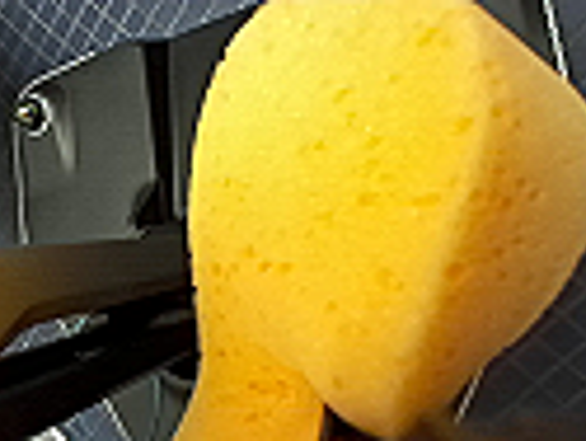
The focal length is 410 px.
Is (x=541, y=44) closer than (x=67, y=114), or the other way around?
(x=541, y=44)

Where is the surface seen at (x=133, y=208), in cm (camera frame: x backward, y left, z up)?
(-47.8, 18.5, 1.4)

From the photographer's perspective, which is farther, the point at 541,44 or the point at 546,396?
the point at 546,396

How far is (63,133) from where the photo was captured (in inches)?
20.99

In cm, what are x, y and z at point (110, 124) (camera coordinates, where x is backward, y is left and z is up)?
(-50.7, 22.5, 11.8)

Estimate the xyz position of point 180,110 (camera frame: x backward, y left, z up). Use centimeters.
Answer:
(-51.6, 14.1, 13.8)

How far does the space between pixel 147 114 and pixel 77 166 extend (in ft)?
0.40

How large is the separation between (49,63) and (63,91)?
463 mm

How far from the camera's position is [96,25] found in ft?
2.79

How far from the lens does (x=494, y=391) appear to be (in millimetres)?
633

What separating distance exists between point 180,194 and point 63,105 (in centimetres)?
20.8

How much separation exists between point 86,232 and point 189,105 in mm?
204

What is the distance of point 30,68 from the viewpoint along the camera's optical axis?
0.92 meters

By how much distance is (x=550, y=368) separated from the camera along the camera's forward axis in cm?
62.3

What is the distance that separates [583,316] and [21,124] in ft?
2.76

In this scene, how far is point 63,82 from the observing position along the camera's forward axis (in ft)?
1.77

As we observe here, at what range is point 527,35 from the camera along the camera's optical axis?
1.120 feet

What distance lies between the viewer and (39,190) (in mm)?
547

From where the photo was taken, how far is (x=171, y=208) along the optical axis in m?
0.49

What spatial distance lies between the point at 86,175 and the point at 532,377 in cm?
70.3
